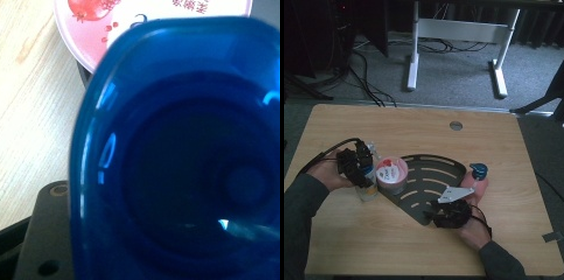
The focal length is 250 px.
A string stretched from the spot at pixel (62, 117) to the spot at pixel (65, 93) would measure 1.8 centimetres.
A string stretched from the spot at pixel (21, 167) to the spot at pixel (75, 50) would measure 12.2 centimetres.
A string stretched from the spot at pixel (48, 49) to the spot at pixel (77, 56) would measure 9.2 centimetres.
